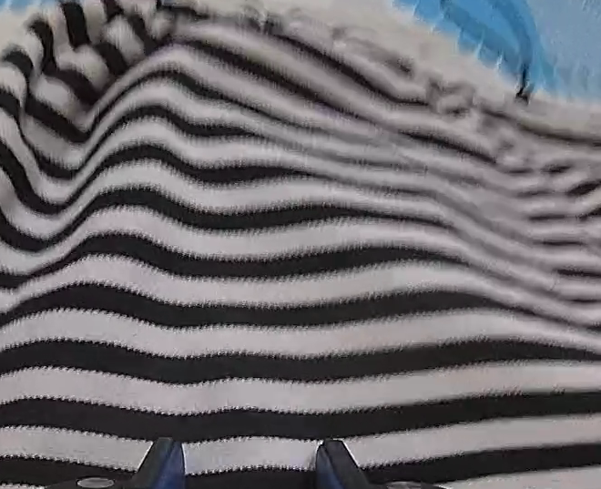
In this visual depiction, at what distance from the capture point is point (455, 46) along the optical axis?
0.355 m

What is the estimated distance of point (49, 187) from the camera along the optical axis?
0.696 ft

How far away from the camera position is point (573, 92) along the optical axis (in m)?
0.370

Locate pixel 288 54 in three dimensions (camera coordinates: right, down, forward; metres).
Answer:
(-0.004, -0.069, 0.241)

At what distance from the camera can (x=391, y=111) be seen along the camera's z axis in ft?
0.831

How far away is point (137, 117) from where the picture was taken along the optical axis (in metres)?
0.217

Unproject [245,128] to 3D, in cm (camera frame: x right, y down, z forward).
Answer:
(-1.8, -3.9, 22.4)

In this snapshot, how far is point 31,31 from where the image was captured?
217 mm

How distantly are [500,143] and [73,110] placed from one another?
0.556 ft

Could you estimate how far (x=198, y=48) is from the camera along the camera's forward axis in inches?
9.04

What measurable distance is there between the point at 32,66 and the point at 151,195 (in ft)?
0.216

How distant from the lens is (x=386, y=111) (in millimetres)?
252

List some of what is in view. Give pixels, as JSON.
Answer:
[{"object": "black-and-white striped garment", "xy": [366, 305]}]

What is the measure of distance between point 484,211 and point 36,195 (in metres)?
0.156
